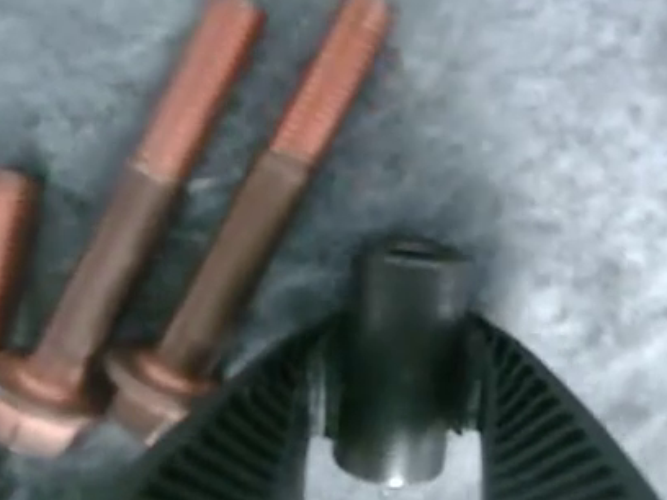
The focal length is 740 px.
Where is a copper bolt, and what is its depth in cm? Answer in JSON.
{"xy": [41, 399], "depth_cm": 10.5}
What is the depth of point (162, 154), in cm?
10.5
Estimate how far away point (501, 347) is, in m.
0.105
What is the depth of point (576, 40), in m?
0.106
